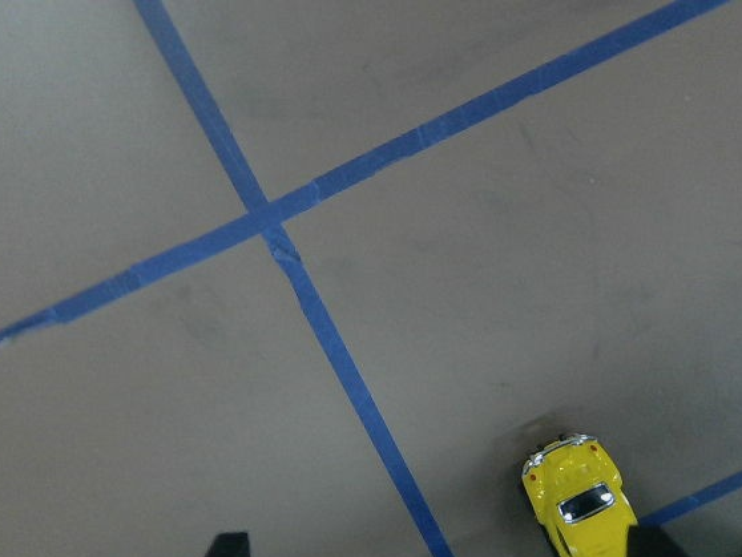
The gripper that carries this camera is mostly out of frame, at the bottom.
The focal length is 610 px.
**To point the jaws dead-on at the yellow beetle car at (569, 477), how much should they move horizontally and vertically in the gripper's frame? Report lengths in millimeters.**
The alignment correction needed for the yellow beetle car at (569, 477) in the gripper frame is 66 millimeters right and 20 millimeters down.

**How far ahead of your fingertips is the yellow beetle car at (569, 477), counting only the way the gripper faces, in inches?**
Projected onto the approach axis, the distance from the fingertips to the yellow beetle car at (569, 477) comes to 4.1 inches.

